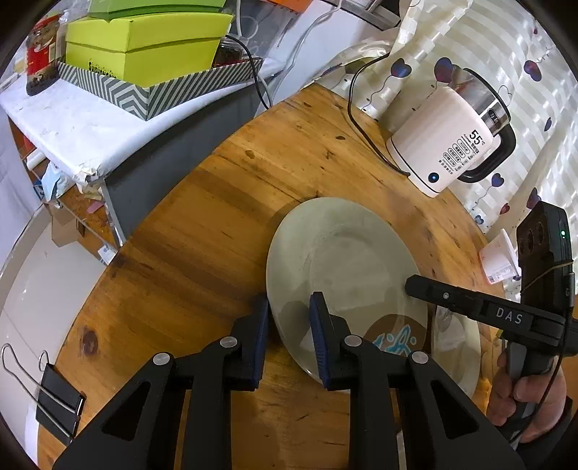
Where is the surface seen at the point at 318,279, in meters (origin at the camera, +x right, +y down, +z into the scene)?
(0.021, 0.025, 0.147)

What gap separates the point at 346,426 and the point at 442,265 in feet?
0.804

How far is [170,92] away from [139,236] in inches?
5.96

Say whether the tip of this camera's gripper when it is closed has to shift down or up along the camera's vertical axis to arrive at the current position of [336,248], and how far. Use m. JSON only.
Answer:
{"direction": "up", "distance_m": 0.030}

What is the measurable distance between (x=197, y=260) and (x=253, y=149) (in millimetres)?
120

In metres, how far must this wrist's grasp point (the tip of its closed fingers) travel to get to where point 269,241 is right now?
0.045

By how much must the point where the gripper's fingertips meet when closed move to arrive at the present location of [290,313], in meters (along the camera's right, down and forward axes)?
(0.002, 0.005, -0.012)

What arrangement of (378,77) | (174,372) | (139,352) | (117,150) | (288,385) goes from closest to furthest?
(174,372) < (139,352) < (288,385) < (117,150) < (378,77)

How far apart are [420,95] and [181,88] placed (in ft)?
1.484

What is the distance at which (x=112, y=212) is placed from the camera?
0.664 feet

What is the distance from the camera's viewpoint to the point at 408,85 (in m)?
0.327

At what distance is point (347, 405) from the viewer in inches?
4.66

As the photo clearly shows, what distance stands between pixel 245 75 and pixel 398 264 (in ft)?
1.063

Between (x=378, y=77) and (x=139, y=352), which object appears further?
(x=378, y=77)

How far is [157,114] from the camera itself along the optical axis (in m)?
0.166

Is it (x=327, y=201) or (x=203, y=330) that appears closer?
(x=203, y=330)

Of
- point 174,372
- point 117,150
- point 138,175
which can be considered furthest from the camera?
point 138,175

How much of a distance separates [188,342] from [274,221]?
103mm

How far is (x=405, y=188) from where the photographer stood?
303 mm

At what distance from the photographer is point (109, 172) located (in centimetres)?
13.7

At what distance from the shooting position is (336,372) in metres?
0.065

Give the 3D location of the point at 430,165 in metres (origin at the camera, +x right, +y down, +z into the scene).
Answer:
(0.238, -0.128, 0.296)

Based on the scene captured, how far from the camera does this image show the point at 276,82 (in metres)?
0.430

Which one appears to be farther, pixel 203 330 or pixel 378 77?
pixel 378 77

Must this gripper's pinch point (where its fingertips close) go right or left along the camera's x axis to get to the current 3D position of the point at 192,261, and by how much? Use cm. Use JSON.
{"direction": "left", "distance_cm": 5.7}

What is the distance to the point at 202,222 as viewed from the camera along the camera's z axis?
0.456ft

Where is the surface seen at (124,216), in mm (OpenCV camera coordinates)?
(-207, -33, 226)
